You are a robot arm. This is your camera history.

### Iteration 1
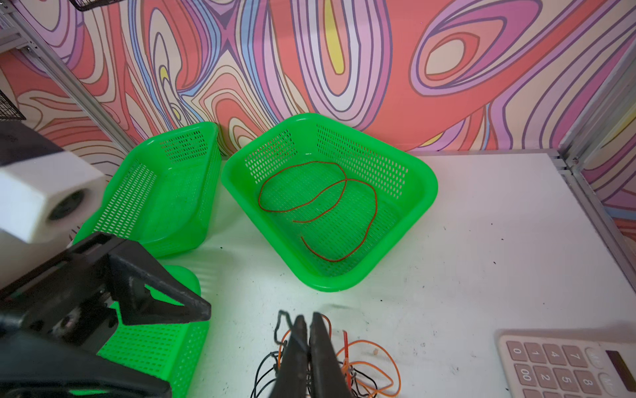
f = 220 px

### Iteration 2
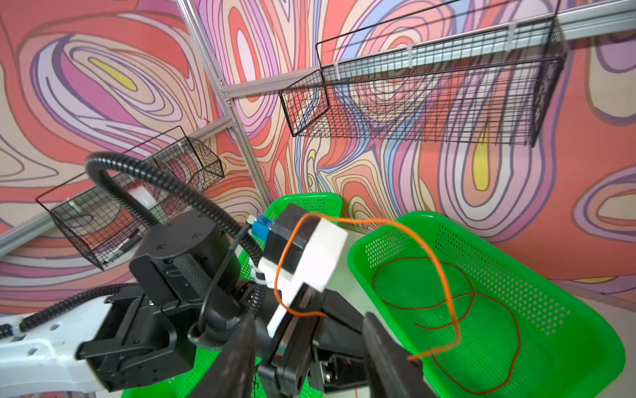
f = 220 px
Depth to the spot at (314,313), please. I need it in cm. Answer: Approximately 16.9 cm.
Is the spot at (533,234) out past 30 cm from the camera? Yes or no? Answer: Yes.
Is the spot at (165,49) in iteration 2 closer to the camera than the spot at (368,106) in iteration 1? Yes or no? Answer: No.
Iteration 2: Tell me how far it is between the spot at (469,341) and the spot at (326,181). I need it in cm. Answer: Approximately 51.0 cm.
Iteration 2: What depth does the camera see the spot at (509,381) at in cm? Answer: Approximately 36.5 cm.
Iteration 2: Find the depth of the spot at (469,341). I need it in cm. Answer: Approximately 42.0 cm.
